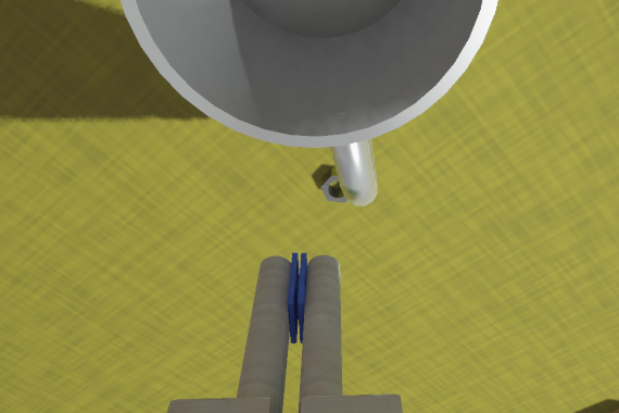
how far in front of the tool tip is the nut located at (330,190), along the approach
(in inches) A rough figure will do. 3 in
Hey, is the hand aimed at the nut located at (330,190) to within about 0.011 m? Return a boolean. false
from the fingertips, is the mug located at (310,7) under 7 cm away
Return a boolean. false
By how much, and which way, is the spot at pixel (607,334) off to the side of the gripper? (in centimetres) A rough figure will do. right: 15 cm
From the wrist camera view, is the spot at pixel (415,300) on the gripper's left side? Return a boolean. false
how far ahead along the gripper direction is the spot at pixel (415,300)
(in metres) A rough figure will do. 0.08 m
